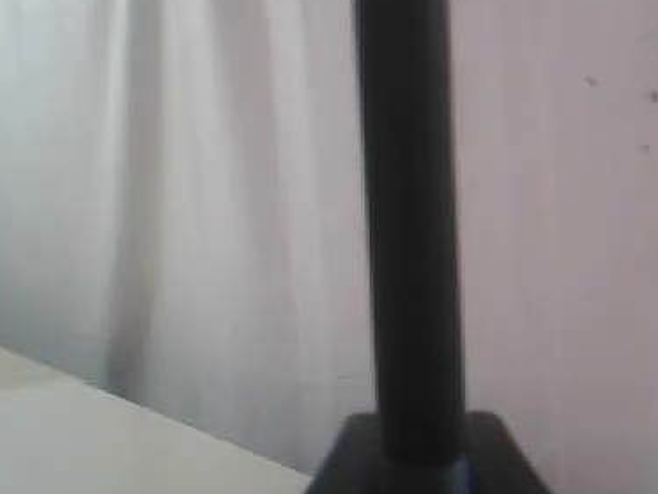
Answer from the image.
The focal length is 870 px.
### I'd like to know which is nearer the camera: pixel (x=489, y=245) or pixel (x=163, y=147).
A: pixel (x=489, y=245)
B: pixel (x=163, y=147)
A: pixel (x=489, y=245)

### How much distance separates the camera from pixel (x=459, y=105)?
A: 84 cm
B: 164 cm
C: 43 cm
A: 84 cm

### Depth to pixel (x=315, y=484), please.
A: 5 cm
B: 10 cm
B: 10 cm

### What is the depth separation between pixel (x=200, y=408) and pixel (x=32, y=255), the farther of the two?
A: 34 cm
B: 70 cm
A: 34 cm

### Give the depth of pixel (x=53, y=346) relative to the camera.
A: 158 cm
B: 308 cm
A: 158 cm

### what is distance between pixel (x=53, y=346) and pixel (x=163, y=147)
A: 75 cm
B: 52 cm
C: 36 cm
B: 52 cm

